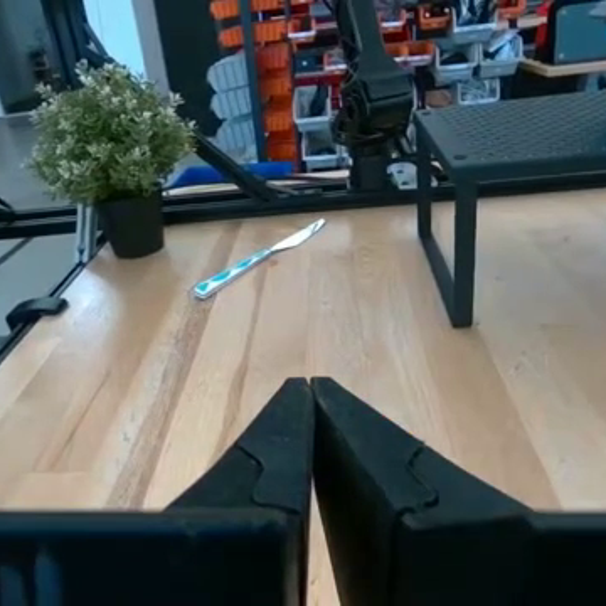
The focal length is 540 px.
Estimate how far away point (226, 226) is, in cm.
73.5
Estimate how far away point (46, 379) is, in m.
0.459
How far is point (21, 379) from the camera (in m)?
0.464
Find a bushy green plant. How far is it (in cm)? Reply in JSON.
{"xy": [113, 135], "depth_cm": 58.0}
